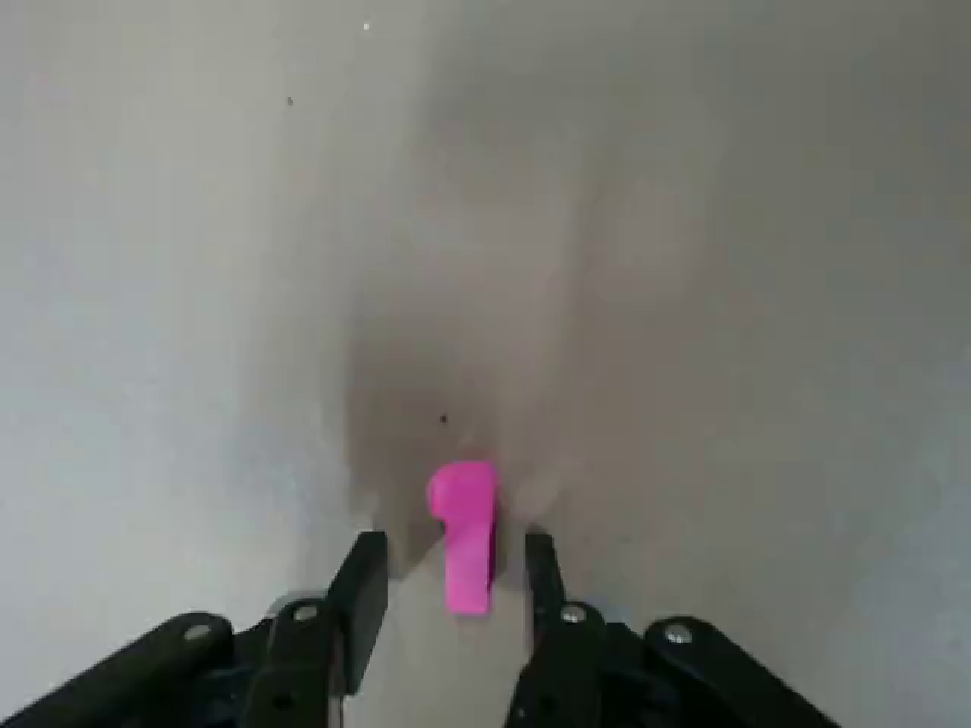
depth of the pink block at (x=463, y=486)
(in centimeters)

14.4 centimeters

How much should the hand move in the plane at right angles to the fingers to point right at the pink block at (x=463, y=486), in centimeters?

Right: 0.2 centimeters / up: 2.4 centimeters

